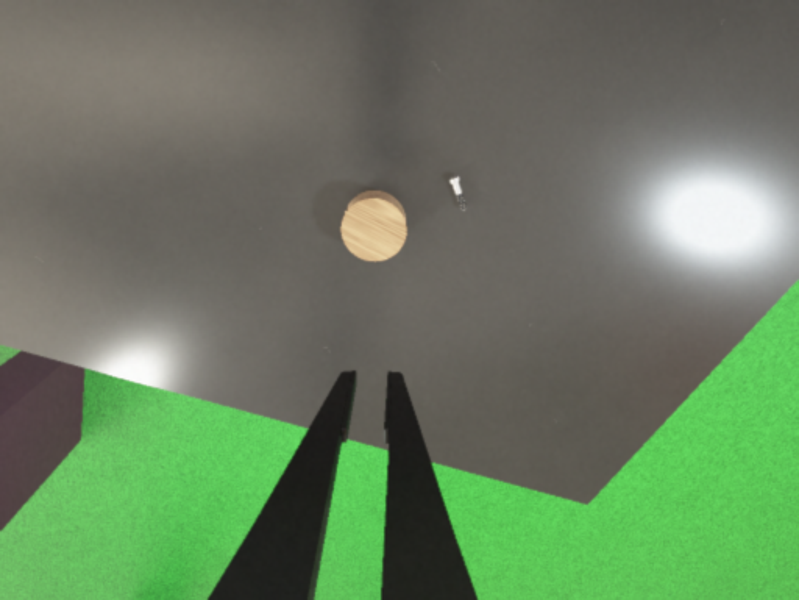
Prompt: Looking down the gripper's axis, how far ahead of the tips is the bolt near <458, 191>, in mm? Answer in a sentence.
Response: Measured along the approach axis, the fingertips are short of the bolt near <458, 191> by 196 mm.

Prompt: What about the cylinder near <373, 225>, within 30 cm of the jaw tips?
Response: yes

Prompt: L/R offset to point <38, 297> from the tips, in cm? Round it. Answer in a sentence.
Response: Seen from the wrist camera, point <38, 297> is offset from the fingertips by 30 cm left.

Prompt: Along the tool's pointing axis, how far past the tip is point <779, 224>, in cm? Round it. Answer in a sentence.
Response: The axial distance from the jaws to point <779, 224> is 21 cm.

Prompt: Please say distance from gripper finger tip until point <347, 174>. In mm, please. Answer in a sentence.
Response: The straight-line distance between the gripper tips and point <347, 174> is 204 mm.

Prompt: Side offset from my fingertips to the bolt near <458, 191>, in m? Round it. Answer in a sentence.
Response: Seen from the wrist camera, the bolt near <458, 191> is offset from the fingertips by 0.05 m right.

